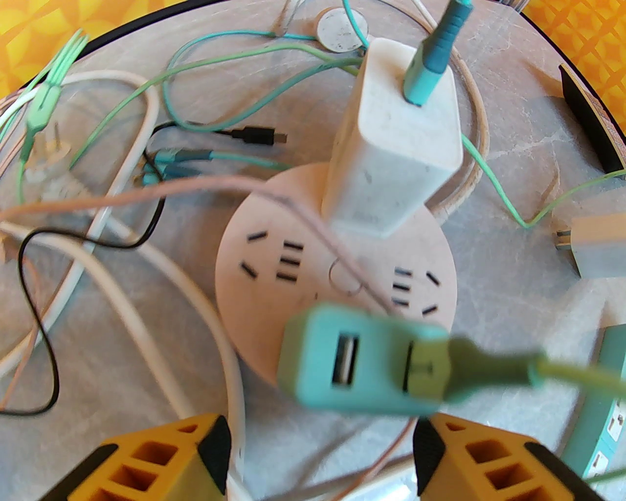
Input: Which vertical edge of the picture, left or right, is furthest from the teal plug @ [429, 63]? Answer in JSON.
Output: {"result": "left"}
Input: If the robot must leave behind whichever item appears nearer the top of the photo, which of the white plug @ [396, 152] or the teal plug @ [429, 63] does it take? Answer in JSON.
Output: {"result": "the white plug"}
